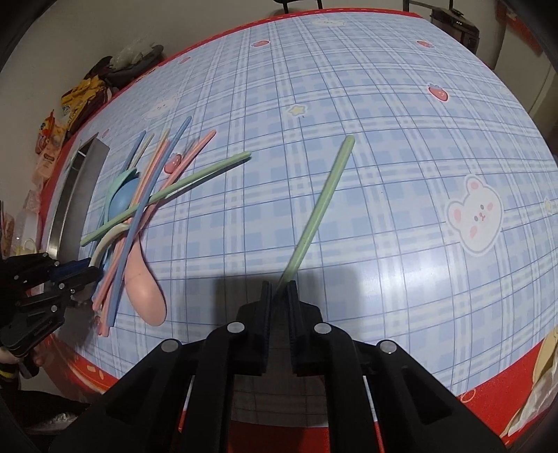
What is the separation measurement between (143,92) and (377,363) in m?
0.52

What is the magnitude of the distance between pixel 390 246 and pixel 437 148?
9.9cm

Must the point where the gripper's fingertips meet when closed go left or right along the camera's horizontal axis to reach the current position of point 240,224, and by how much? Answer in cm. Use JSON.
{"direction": "left", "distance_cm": 2.9}

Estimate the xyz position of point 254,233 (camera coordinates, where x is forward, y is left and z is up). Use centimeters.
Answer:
(15.0, 1.7, -0.1)

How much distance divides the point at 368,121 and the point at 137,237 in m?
0.23

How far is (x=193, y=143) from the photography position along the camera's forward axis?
0.648ft

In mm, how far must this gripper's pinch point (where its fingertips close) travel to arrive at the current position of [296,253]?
26

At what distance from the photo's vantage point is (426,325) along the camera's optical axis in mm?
102

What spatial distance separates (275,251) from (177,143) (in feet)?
0.55

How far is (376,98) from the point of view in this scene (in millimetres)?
159

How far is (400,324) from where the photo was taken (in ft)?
0.35

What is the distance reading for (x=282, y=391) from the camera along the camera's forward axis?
4.43 inches

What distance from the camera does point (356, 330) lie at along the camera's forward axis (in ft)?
0.38

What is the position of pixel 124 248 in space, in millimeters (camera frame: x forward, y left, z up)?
(160, 141, -15)

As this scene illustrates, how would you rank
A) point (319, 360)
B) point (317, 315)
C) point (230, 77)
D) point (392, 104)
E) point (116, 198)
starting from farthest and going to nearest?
1. point (230, 77)
2. point (116, 198)
3. point (392, 104)
4. point (317, 315)
5. point (319, 360)

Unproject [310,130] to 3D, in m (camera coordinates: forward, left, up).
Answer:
(0.165, -0.027, 0.085)

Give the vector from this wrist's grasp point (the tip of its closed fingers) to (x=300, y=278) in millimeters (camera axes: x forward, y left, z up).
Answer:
(3, -13, 7)

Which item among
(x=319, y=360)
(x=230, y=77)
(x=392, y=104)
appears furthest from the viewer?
(x=230, y=77)

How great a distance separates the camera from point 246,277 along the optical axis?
0.466ft

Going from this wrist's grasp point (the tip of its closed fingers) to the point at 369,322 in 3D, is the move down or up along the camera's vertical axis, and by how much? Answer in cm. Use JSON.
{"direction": "down", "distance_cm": 1.8}

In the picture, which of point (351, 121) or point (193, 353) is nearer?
point (193, 353)

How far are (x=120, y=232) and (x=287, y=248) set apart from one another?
0.509ft

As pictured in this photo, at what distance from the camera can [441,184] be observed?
123mm

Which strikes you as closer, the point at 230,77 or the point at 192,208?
the point at 192,208

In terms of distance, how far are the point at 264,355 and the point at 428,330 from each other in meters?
0.11

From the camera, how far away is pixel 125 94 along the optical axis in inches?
14.10
